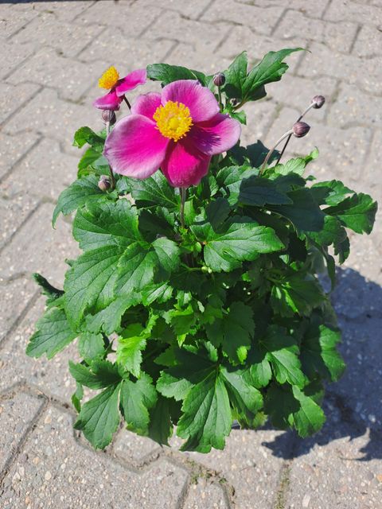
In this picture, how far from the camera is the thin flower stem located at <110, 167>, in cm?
52.6
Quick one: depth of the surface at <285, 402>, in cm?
57.5
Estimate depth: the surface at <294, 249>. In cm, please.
53.8
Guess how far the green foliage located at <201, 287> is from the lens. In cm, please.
50.8
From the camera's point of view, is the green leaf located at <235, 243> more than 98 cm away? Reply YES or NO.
NO
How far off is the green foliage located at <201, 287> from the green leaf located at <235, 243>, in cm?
5.1
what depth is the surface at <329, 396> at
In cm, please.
68.6
